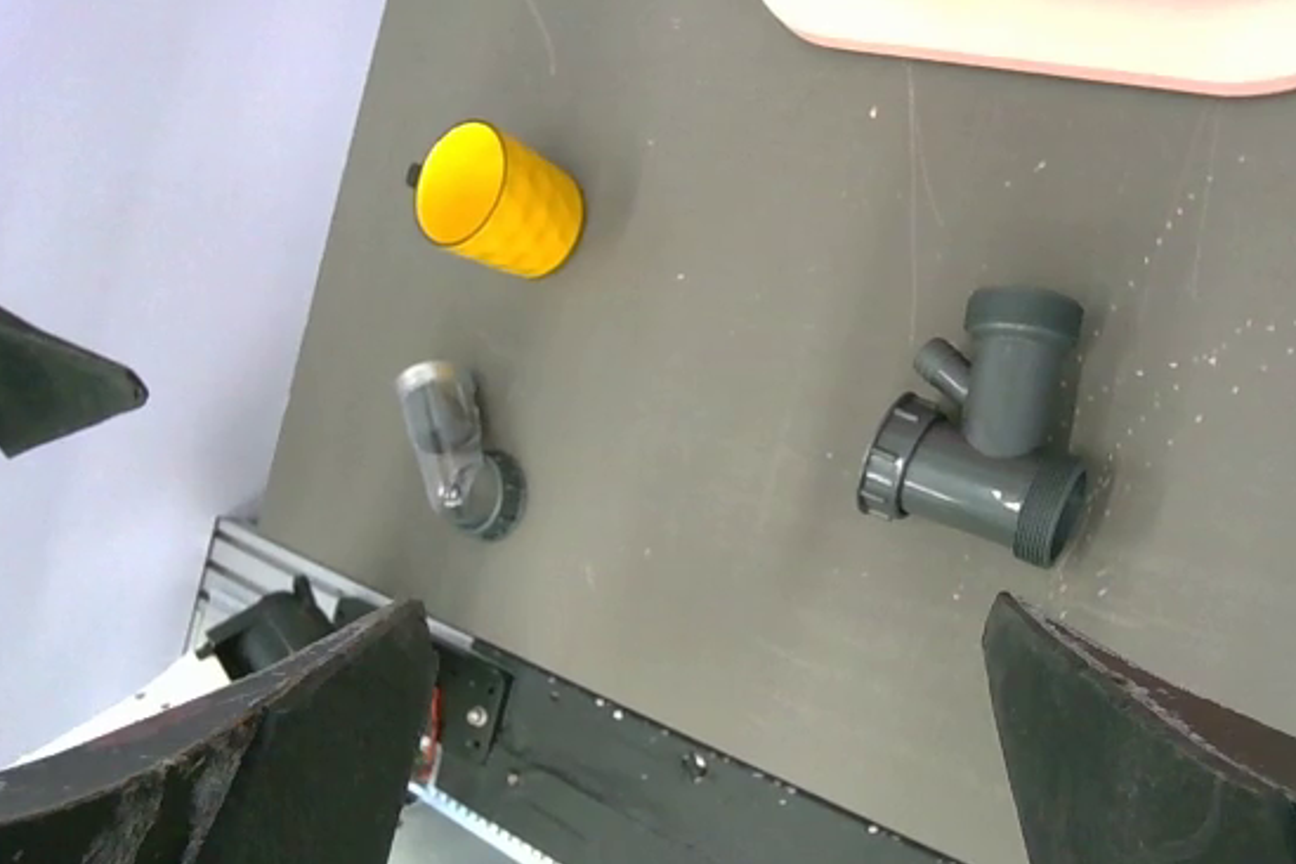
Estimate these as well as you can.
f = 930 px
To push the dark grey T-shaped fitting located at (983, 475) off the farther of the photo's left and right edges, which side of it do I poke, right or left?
right
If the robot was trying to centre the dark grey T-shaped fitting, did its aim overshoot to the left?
yes
